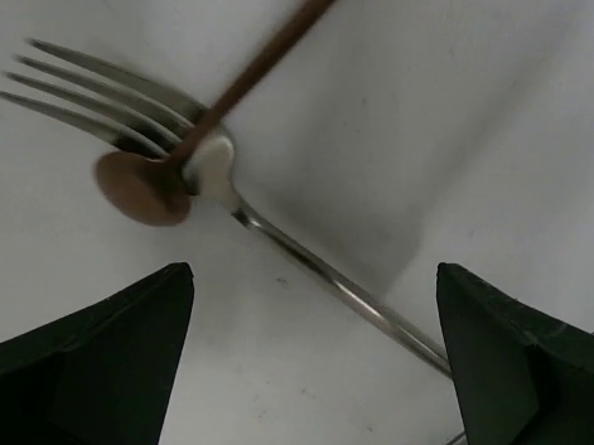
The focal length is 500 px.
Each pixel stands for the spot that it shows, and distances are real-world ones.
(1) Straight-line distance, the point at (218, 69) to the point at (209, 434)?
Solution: ~180mm
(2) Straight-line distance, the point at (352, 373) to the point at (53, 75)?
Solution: ~148mm
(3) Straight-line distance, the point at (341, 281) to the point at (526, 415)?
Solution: ~93mm
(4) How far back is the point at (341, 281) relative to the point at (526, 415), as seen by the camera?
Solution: ~89mm
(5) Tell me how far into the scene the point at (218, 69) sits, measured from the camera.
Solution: ~126mm
